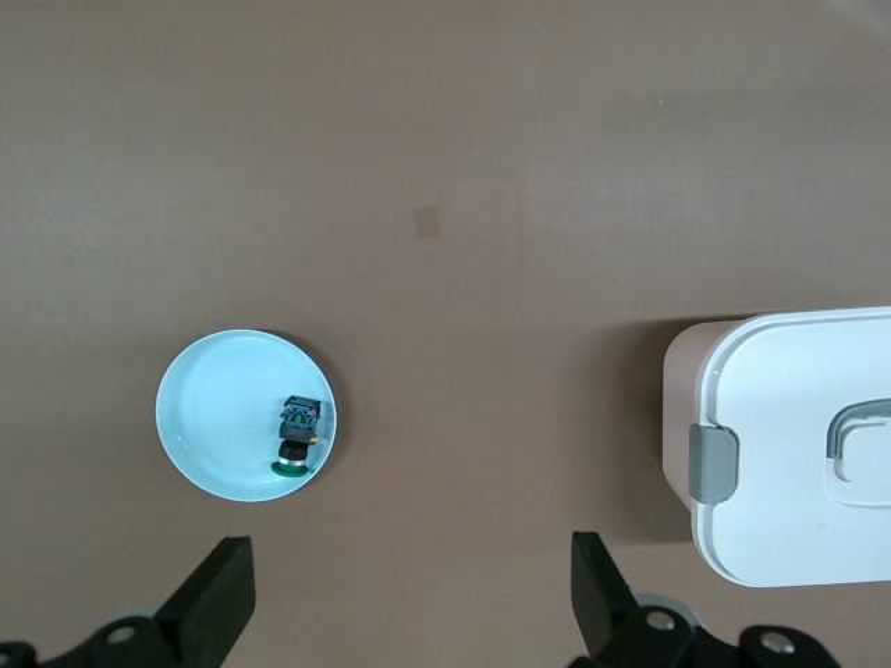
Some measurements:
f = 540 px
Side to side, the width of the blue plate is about 0.185 m.
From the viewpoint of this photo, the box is 0.430 m away.
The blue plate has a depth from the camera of 0.566 m.
